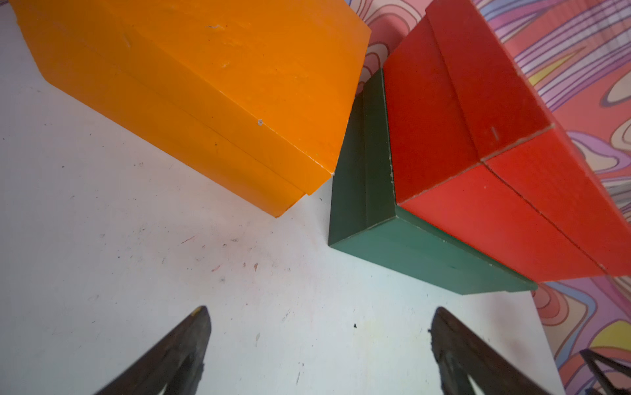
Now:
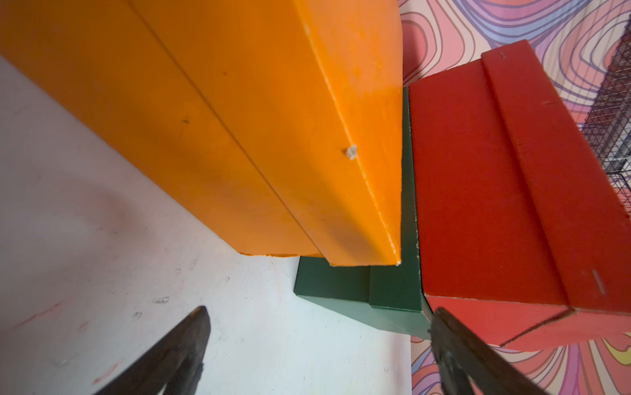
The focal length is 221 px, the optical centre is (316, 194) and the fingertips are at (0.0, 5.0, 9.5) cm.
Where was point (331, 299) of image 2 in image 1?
[348, 238]
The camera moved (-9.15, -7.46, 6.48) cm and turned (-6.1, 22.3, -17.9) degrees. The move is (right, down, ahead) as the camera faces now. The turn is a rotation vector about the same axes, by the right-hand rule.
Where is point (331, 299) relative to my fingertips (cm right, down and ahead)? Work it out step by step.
Same point in image 1: (348, 238)
Lens distortion: small
With the camera's turn undone = (348, 238) rotated by (6.1, -22.3, 17.9) degrees = (250, 209)
Shift in y = 209 − 299 = -90 px
Pixels from centre = 209 − 194 = 15 px
Depth = (focal length × move down − pixels from centre × move ahead) / shift = (221 × (-7.46) − 15 × 6.48) / (-90) = (-1648.66 − 97.2) / (-90) = -1745.86 / (-90) = 19.4 cm
Right of the camera ≈ 1.4 cm
Down from the camera ≈ 8.6 cm
Offset = (right, down, depth) − fingertips = (1.4, 8.6, 19.4) − (0.0, 5.0, 9.5) = (1.4, 3.6, 9.9) cm
If I closed now, would that point be between the fingertips? no
